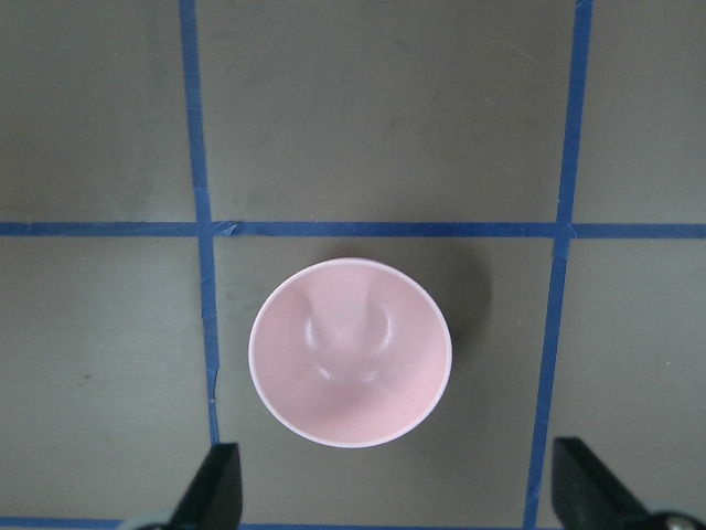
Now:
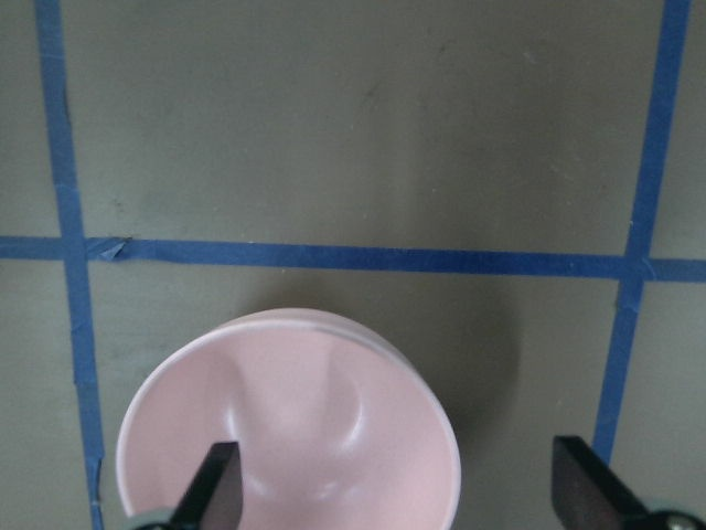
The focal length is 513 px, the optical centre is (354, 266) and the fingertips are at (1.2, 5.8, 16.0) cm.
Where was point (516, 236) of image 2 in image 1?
[486, 212]
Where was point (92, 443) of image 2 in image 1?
[211, 358]
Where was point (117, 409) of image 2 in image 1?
[229, 334]
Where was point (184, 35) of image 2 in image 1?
[276, 94]
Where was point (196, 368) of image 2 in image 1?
[289, 299]
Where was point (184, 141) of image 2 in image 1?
[275, 159]
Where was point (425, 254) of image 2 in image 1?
[428, 225]
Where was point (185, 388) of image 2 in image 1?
[282, 312]
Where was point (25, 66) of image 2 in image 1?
[178, 115]
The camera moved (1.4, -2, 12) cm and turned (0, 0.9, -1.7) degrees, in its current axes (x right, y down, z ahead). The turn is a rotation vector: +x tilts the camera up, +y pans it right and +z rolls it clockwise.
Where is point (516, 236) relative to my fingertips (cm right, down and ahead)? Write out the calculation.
In image 1: (486, 212)
Lens distortion: small
Without the rotation = (486, 212) rotated by (0, -0.9, 1.7) degrees = (479, 216)
Shift in x = 479 − 516 = -37 px
Pixels from centre = 479 − 354 = 125 px
Depth = (focal length × move right − pixels from centre × move ahead) / shift = (513 × 1.4 − 125 × 12) / (-37) = (718.2 − 1500) / (-37) = -781.8 / (-37) = 21.1 cm
Right of the camera = (x − centre x) × depth / focal length = (516 − 354) × 21.1 / 513 = 6.7 cm
Down from the camera = (y − centre y) × depth / focal length = (236 − 266) × 21.1 / 513 = -1.2 cm
From the fingertips = (right, down, depth) − fingertips = (6.7, -1.2, 21.1) − (1.2, 5.8, 16.0) = (5.5, -7.0, 5.1) cm
Between the fingers? no
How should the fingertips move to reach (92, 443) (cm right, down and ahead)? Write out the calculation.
In image 1: (211, 358)
Lens distortion: small
Without the rotation = (211, 358) rotated by (0, -0.9, 1.7) degrees = (200, 354)
Shift in x = 200 − 92 = 108 px
Pixels from centre = 200 − 354 = -154 px
Depth = (focal length × move right − pixels from centre × move ahead) / shift = (513 × 1.4 − (-154) × 12) / 108 = (718.2 − (-1848)) / 108 = 2566.2 / 108 = 23.8 cm
Right of the camera = (x − centre x) × depth / focal length = (92 − 354) × 23.8 / 513 = -12.2 cm
Down from the camera = (y − centre y) × depth / focal length = (443 − 266) × 23.8 / 513 = 8.2 cm
From the fingertips = (right, down, depth) − fingertips = (-12.2, 8.2, 23.8) − (1.2, 5.8, 16.0) = (-13.4, 2.4, 7.8) cm
Between the fingers? no
